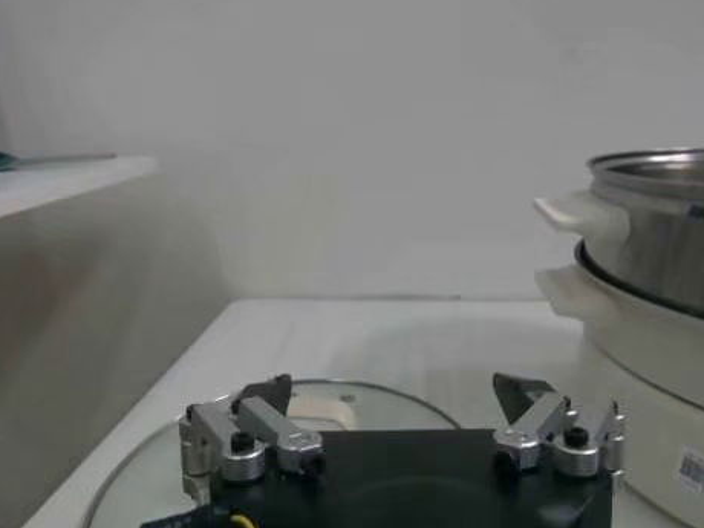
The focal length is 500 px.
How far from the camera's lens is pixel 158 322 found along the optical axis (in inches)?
30.68

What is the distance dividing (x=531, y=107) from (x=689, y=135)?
7.83 inches

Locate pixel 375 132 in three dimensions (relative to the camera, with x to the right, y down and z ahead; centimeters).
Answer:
(3.1, -17.1, 65.4)

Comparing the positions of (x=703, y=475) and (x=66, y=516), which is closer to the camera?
(x=703, y=475)

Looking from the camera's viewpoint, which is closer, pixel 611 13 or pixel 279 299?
pixel 611 13

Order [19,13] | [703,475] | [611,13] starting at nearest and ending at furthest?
[703,475]
[611,13]
[19,13]

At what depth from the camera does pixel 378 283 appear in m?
0.718

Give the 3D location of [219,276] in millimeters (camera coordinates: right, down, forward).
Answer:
(-194, 18, 744)

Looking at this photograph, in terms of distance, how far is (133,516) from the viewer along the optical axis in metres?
0.349

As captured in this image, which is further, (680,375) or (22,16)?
(22,16)

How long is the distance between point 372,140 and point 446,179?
0.110m

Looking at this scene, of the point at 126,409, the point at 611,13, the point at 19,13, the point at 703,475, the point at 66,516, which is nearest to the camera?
the point at 703,475

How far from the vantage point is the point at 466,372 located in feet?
1.694

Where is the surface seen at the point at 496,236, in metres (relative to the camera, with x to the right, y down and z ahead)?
(0.196, -0.037, 0.677)

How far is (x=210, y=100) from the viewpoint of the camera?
0.666m

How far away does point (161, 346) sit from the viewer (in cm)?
79.2

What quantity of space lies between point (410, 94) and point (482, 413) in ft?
1.306

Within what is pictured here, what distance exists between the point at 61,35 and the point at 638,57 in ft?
2.390

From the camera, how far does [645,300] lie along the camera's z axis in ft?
0.959

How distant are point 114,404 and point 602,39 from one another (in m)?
0.889

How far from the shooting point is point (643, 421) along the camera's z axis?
0.315m

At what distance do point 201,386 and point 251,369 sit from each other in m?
0.055

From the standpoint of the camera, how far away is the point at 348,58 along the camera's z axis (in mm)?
630
